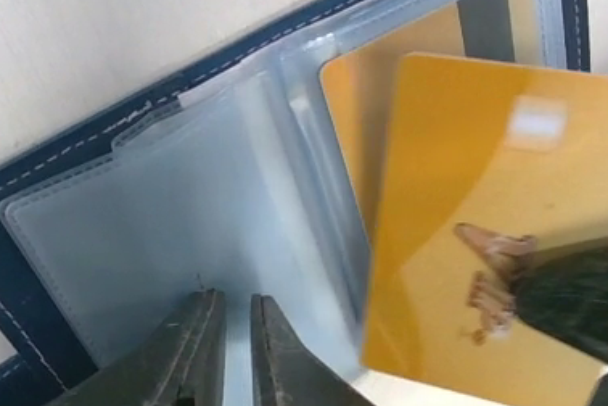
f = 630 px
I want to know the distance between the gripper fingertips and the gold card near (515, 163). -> Approx. 0.069 m
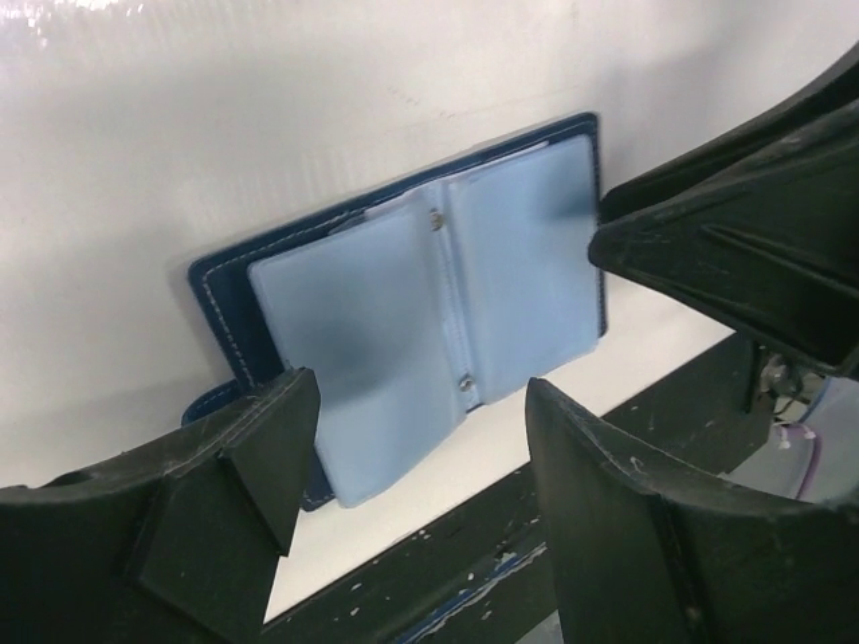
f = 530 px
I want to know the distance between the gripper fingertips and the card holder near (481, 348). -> Approx. 0.064 m
